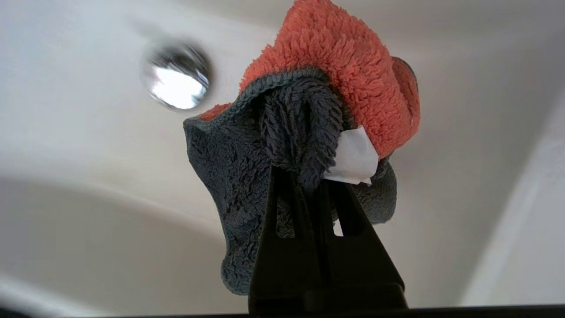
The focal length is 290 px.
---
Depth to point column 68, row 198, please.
About 34.4 cm.
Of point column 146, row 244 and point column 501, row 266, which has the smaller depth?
Point column 501, row 266.
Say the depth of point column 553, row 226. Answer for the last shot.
About 21.6 cm.
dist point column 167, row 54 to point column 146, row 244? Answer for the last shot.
About 22.8 cm.
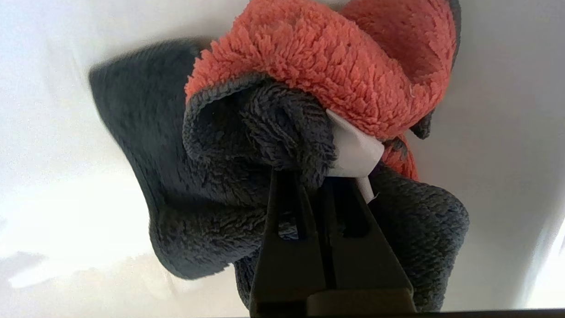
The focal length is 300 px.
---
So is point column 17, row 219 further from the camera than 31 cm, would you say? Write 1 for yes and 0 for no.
0
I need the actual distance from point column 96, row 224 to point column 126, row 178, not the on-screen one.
About 3.7 cm.
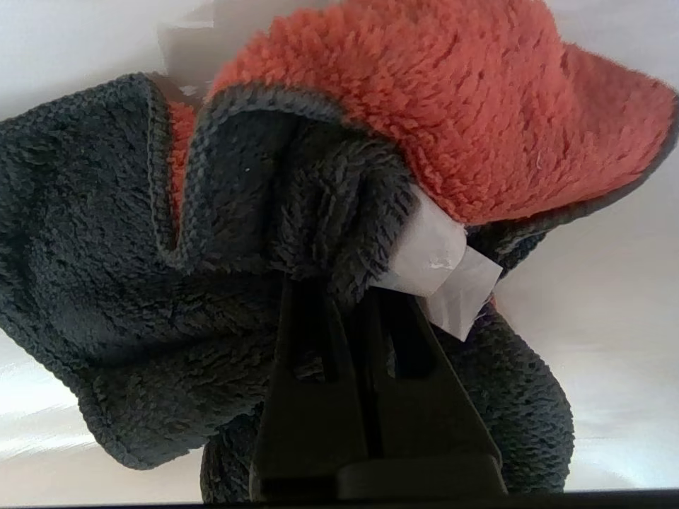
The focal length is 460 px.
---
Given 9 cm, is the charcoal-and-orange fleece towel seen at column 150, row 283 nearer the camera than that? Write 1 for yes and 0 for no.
0
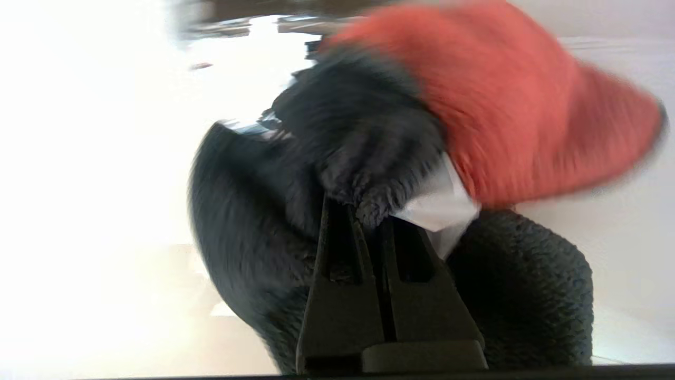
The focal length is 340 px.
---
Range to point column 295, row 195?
About 12.4 cm.
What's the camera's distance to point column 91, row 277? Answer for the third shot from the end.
About 19.3 cm.
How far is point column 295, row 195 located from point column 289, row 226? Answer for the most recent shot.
About 1.2 cm.
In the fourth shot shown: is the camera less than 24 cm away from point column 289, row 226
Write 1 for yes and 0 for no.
1
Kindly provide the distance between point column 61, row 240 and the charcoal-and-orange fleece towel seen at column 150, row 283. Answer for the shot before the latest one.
About 3.0 cm.
